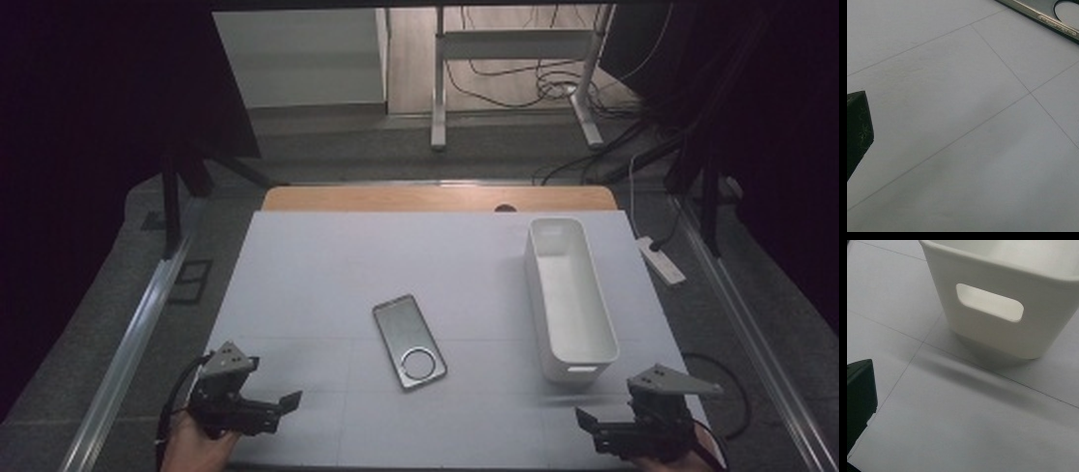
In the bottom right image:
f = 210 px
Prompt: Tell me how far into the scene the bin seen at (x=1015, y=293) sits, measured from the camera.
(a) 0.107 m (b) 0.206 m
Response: a

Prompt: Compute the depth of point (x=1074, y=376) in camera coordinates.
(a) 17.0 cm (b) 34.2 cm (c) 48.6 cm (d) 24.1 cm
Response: a

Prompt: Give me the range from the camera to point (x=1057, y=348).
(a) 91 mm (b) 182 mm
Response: b

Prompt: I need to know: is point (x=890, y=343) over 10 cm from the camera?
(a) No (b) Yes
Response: b

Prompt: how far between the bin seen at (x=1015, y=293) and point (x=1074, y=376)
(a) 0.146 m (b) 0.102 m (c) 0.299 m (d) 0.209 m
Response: b

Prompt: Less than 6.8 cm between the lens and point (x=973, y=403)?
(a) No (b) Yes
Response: a

